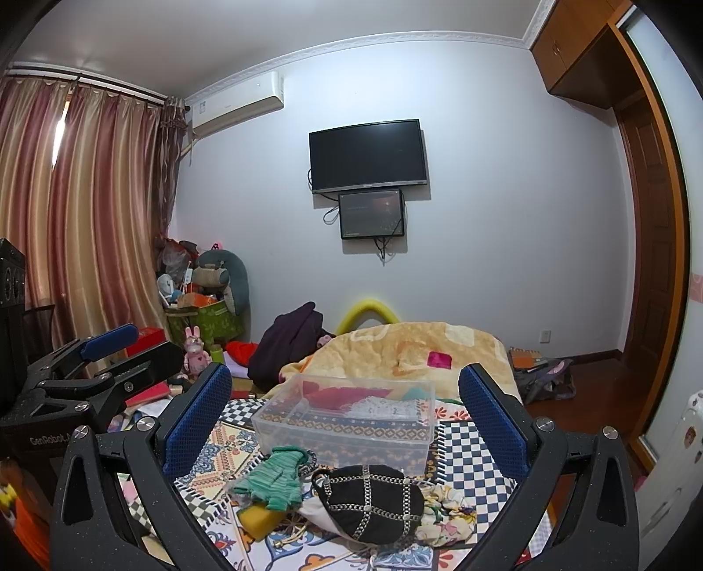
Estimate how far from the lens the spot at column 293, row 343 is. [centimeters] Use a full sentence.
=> The distance between the lens and the spot at column 293, row 343 is 107.5cm.
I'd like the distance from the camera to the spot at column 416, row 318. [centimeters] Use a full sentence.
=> The estimated depth of the spot at column 416, row 318 from the camera is 173.7cm.
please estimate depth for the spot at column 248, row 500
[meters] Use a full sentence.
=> From the viewpoint of this photo, the spot at column 248, row 500 is 0.278m away.
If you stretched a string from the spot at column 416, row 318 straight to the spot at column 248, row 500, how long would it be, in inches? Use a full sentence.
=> The estimated distance from the spot at column 248, row 500 to the spot at column 416, row 318 is 62.4in.
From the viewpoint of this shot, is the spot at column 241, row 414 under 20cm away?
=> no
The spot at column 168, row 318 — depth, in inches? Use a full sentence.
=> Relative to the camera, the spot at column 168, row 318 sits at a depth of 65.8in.
